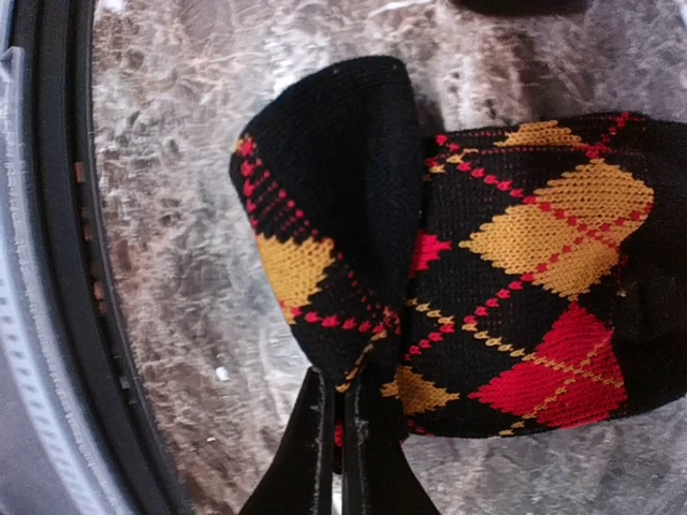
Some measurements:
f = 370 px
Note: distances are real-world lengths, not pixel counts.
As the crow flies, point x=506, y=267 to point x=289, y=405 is 8 centimetres.
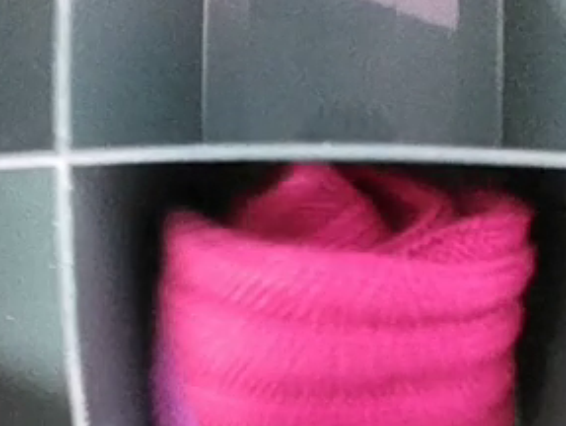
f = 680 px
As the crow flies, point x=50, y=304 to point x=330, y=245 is 9 centimetres.
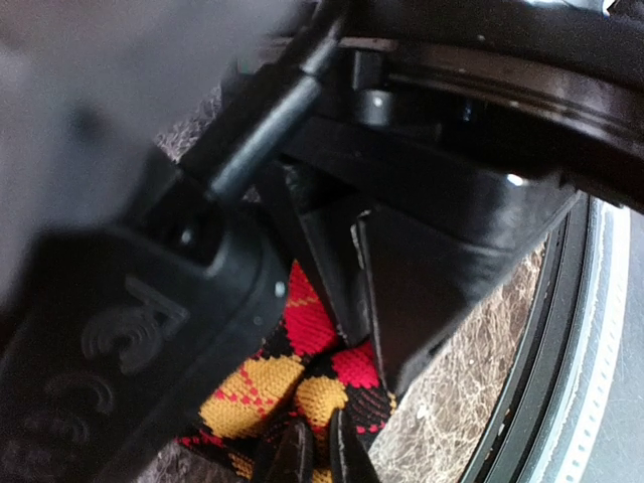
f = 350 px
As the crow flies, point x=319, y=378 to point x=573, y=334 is 18 centimetres.
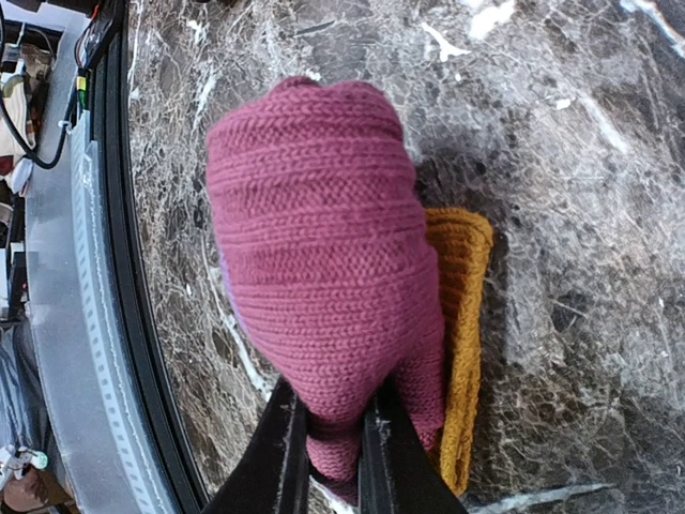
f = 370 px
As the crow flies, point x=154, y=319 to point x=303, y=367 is 15 centimetres.
